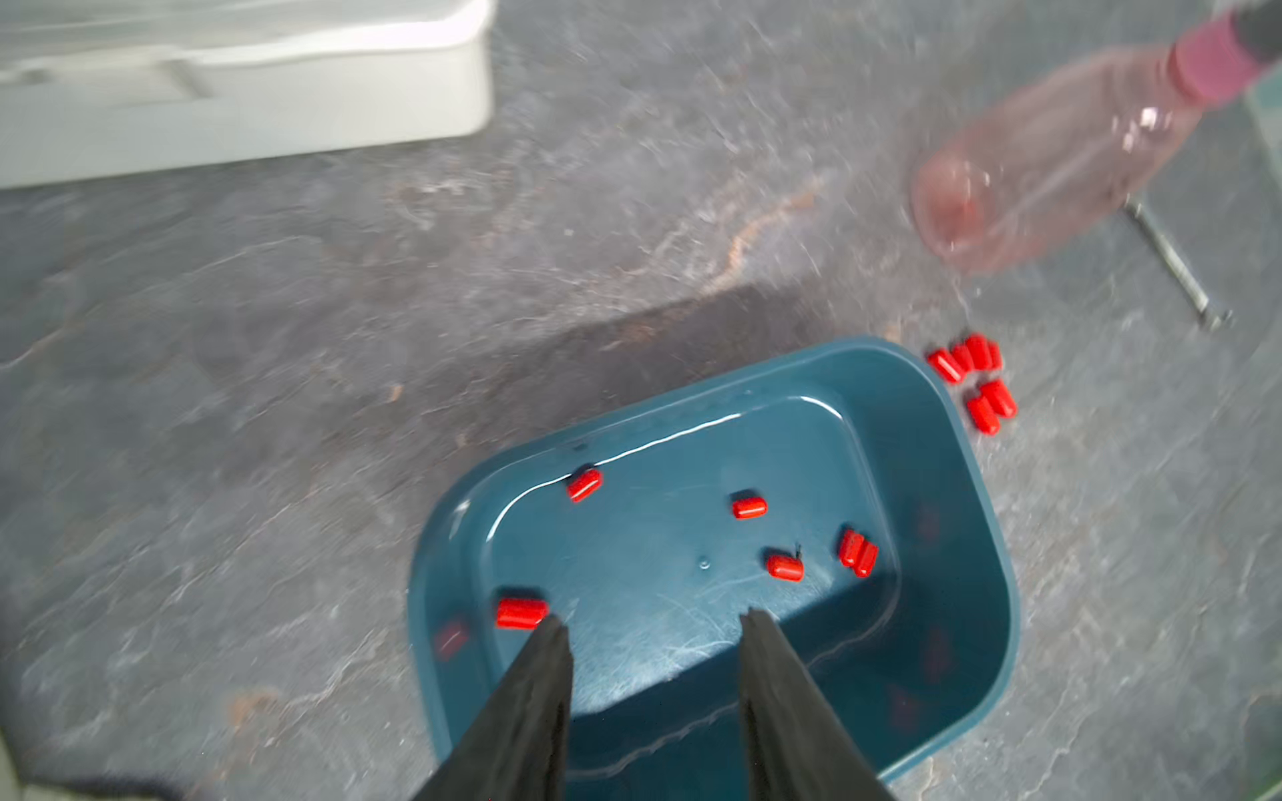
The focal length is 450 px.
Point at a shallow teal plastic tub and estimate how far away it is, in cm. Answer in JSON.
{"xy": [830, 429], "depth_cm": 26.1}
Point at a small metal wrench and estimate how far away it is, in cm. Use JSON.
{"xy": [1155, 231], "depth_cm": 34.0}
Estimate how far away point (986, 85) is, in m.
0.33
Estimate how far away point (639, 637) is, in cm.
22.6
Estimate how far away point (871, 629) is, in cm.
24.6
